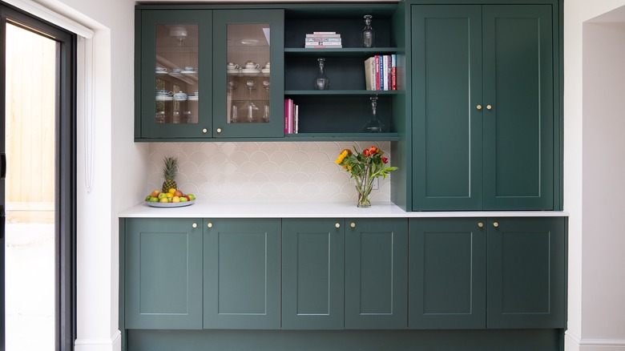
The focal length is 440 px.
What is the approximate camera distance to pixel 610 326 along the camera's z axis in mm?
2719

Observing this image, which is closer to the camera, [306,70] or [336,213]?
[336,213]

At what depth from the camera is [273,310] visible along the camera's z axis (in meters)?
2.80

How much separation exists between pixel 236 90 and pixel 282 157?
0.64 m

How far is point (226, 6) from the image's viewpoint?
9.95 feet

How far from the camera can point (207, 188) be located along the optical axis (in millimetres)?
3398

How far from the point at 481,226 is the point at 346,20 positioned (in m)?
1.78

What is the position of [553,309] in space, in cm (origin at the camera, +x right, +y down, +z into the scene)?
(153, 85, 282)

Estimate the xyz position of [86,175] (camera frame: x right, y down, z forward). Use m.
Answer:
(-1.36, 0.00, 2.66)

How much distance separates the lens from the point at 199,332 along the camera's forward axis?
2.91 metres

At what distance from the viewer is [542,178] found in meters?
2.87

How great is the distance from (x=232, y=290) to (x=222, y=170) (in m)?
0.99

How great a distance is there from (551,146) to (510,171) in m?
0.31

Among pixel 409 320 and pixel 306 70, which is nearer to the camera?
pixel 409 320

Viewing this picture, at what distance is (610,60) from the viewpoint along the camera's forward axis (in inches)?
105

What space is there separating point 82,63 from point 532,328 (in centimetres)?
324

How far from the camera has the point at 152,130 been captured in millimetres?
3055

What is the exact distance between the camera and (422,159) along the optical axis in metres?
2.86

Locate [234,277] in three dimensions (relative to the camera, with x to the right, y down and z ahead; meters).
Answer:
(-0.49, 0.65, 2.80)

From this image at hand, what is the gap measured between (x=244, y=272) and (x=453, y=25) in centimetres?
207
